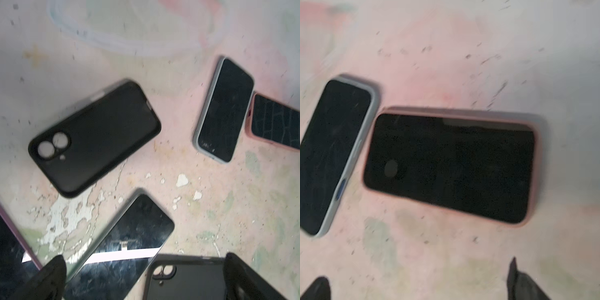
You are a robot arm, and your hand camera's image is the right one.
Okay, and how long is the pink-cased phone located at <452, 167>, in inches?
approx. 6 in
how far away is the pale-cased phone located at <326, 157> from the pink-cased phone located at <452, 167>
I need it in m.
approx. 0.13 m
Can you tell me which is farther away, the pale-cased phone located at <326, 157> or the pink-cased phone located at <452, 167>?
the pale-cased phone
